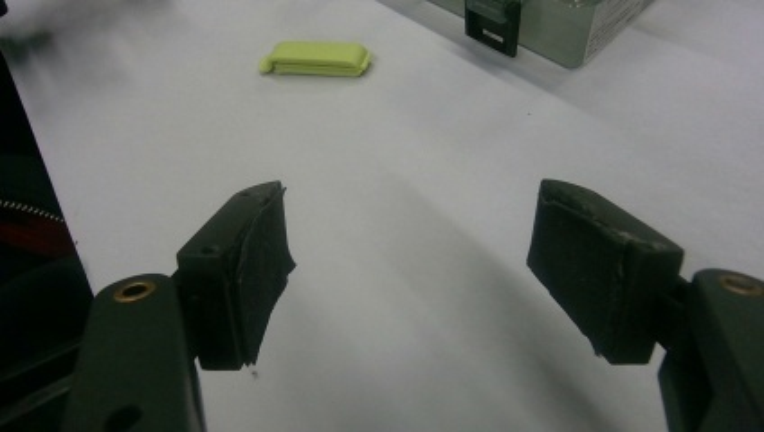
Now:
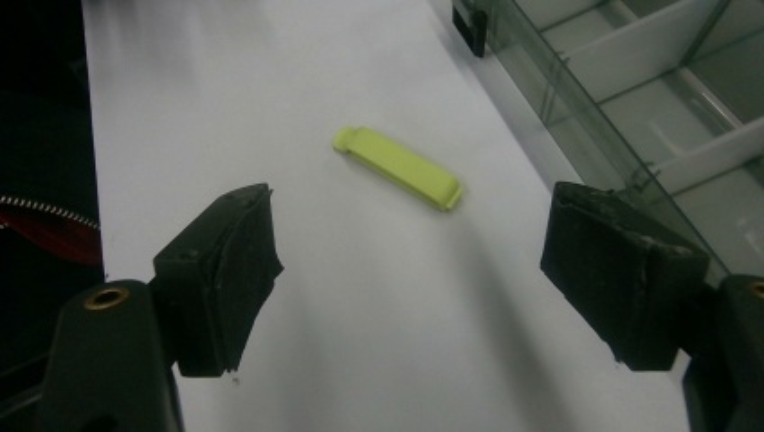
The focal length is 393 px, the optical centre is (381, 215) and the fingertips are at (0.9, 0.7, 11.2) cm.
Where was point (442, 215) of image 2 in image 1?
[361, 78]
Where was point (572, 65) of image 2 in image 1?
out of view
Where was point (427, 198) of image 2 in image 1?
[345, 68]
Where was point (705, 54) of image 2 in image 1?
out of view
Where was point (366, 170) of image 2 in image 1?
[291, 76]
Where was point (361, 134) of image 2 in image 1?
[279, 46]
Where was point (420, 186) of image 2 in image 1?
[336, 58]
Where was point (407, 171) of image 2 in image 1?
[323, 54]
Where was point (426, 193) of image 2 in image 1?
[342, 61]
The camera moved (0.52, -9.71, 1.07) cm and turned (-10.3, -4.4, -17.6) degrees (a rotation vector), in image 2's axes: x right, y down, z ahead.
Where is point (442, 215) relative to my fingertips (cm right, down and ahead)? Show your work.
Same point in image 1: (361, 78)
Lens distortion: small
Corrected for the turn = (361, 78) rotated by (10.3, 4.4, 17.6) degrees = (448, -2)
Shift in y = -2 − 215 = -217 px
Pixels from centre = -2 − 215 = -217 px
Depth = (focal length × move down − pixels from centre × move ahead) / shift = (393 × (-9.71) − (-217) × 1.07) / (-217) = (-3816.03 − (-232.19)) / (-217) = -3583.84 / (-217) = 16.5 cm
Right of the camera = (x − centre x) × depth / focal length = (442 − 381) × 16.5 / 393 = 2.6 cm
Down from the camera = (y − centre y) × depth / focal length = (215 − 215) × 16.5 / 393 = 0.0 cm
Offset = (right, down, depth) − fingertips = (2.6, 0.0, 16.5) − (0.9, 0.7, 11.2) = (1.7, -0.7, 5.3) cm
Is that point where the fingertips would close? no
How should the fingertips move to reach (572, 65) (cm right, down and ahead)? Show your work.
Same point in image 1: out of view, so can't triangulate
Estimated depth ≈ 13.7 cm
Right of the camera = (x − centre x) × depth / focal length = (572 − 381) × 13.7 / 393 = 6.7 cm
Down from the camera = (y − centre y) × depth / focal length = (65 − 215) × 13.7 / 393 = -5.2 cm
Offset = (right, down, depth) − fingertips = (6.7, -5.2, 13.7) − (0.9, 0.7, 11.2) = (5.8, -5.9, 2.5) cm
Is that point where the fingertips would close? no
